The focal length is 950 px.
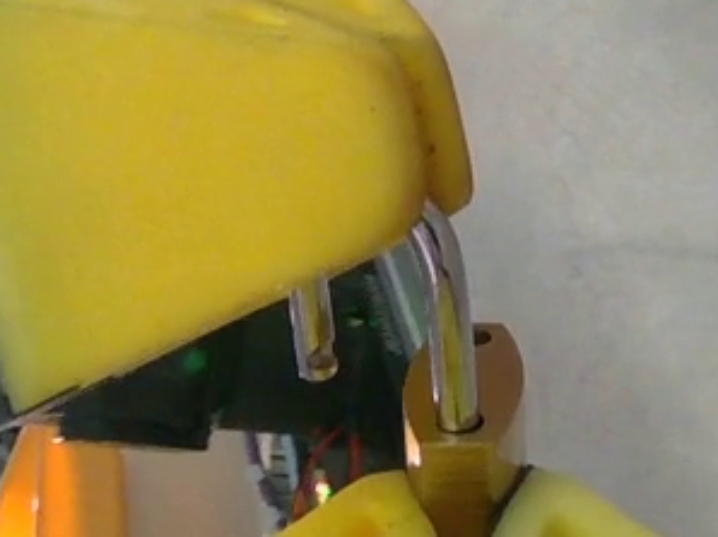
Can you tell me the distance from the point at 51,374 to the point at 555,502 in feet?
0.14

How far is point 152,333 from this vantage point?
77mm

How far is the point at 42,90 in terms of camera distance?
0.07 m

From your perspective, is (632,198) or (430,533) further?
(632,198)

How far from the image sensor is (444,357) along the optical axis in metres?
0.09

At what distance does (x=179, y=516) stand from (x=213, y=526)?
5.8 cm

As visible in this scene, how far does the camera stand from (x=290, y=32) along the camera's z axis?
72 millimetres

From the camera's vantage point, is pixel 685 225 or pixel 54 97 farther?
pixel 685 225

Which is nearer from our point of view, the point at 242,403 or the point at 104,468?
the point at 242,403

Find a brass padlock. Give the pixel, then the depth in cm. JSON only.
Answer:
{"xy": [466, 398], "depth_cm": 8.7}

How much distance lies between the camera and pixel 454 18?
0.41m

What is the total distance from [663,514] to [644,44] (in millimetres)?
146

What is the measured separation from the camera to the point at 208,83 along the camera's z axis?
0.07m

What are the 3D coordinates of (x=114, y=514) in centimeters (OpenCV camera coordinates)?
(-16.5, 16.7, 68.4)

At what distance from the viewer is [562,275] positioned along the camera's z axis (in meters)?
0.32

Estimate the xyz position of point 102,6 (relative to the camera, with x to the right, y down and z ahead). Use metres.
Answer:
(-0.019, -0.020, 0.072)

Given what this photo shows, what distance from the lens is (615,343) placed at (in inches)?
11.43
